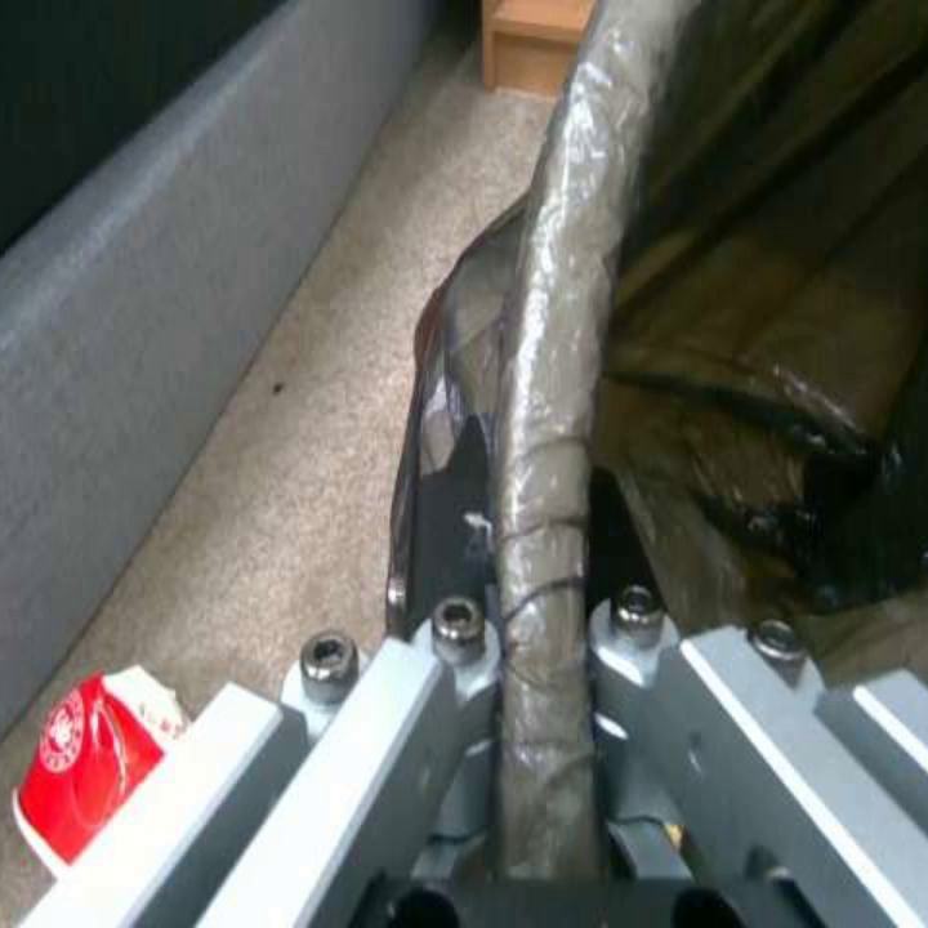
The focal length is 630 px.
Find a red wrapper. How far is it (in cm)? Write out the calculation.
Location: (83, 766)
Edge pixels: (22, 832), (156, 679)
Span in pixels = sqrt((156 - 22)^2 + (832 - 679)^2) = 203 px
Physical span ≈ 12.2 cm
Depth = focal length * physical span / span in pixels = 630 * 12.2 / 203 = 37.9 cm
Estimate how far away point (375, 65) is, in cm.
67.9
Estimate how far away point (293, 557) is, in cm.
47.9
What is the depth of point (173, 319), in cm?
46.1
